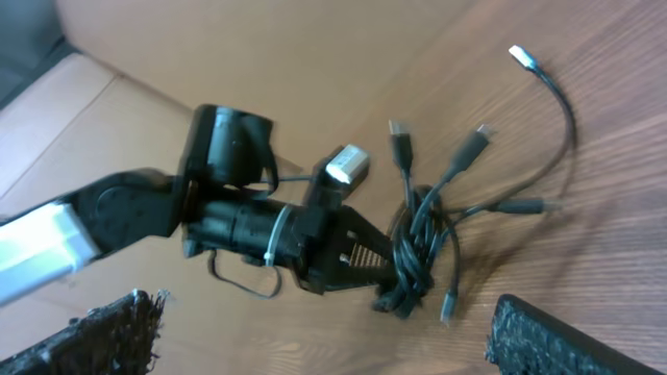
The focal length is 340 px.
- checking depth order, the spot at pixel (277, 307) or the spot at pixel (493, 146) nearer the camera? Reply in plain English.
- The nearer one is the spot at pixel (493, 146).
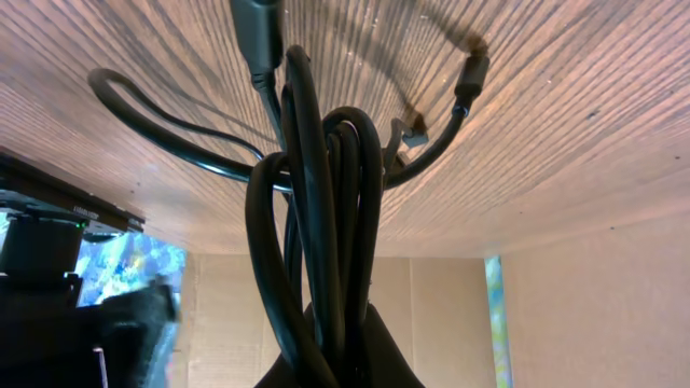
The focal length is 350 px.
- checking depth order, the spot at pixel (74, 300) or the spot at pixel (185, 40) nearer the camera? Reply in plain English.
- The nearer one is the spot at pixel (185, 40).
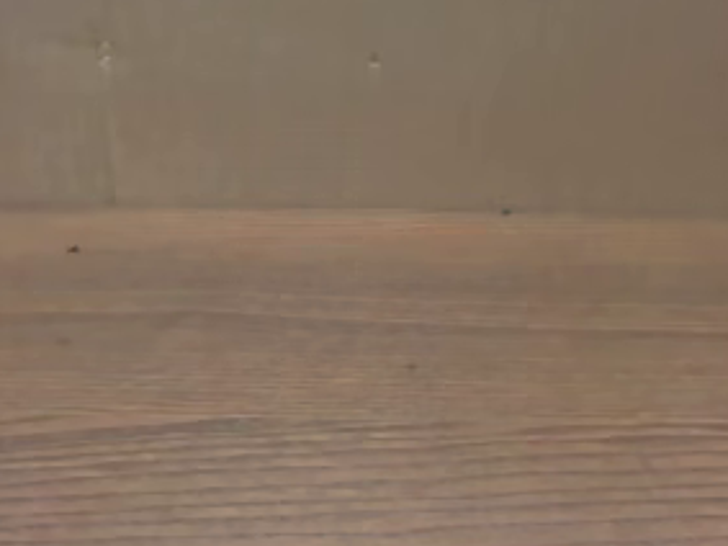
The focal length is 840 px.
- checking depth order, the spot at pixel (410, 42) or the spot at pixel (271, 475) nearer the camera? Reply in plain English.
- The nearer one is the spot at pixel (271, 475).
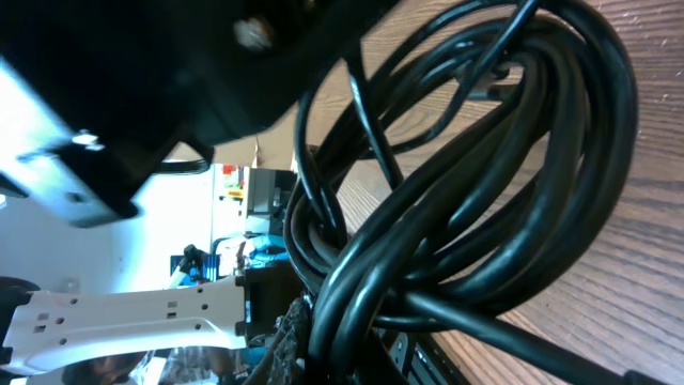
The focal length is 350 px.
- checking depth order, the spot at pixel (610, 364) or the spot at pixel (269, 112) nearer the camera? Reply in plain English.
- The nearer one is the spot at pixel (269, 112).
